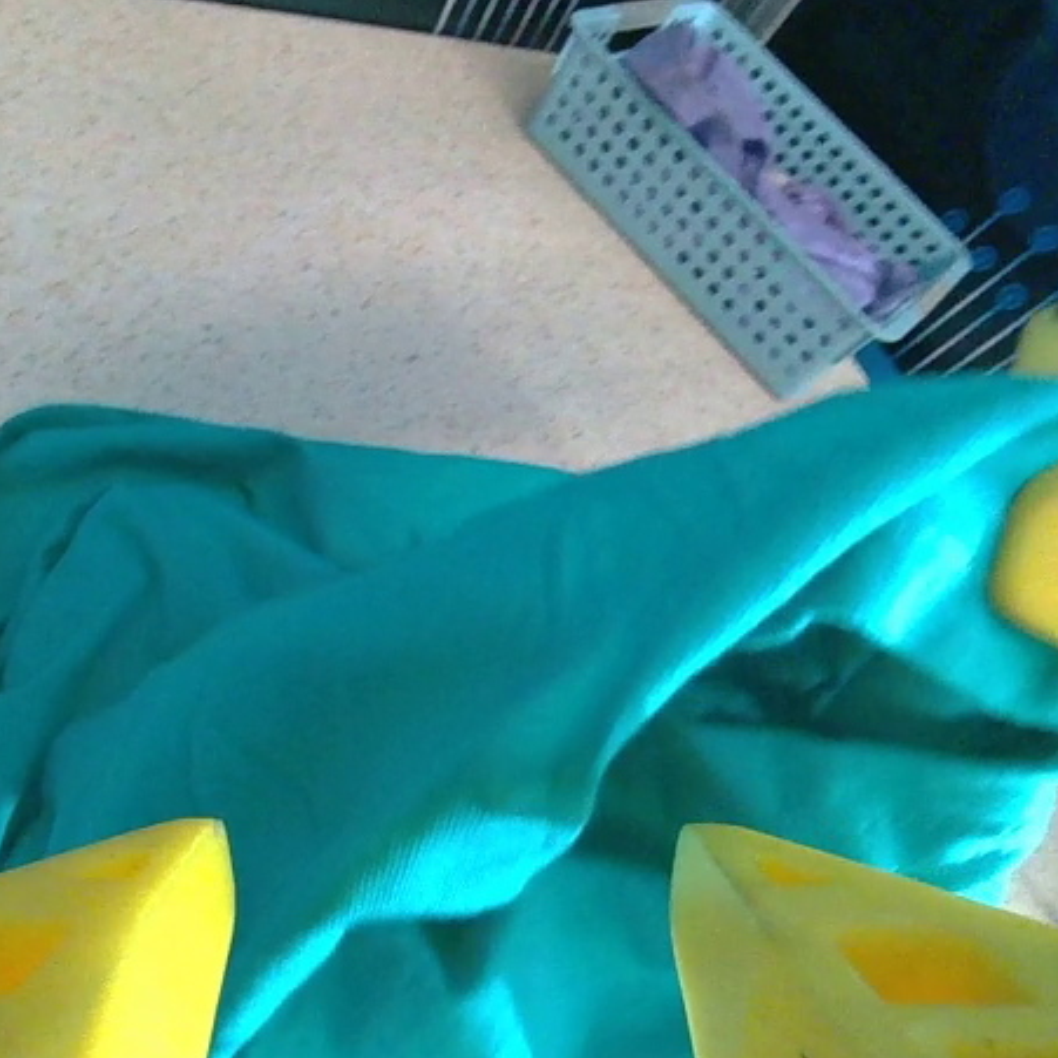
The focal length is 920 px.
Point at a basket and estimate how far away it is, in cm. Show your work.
Location: (707, 235)
Endpoints: (573, 24), (890, 341)
Size in pixels = √((890 − 573)² + (341 − 24)²) = 448 px
Real size ≈ 28.4 cm
Depth = focal length × real size ÷ size in pixels = 920 × 28.4 ÷ 448 = 58.3 cm
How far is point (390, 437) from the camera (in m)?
0.448
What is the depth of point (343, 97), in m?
0.574
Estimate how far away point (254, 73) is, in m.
0.547
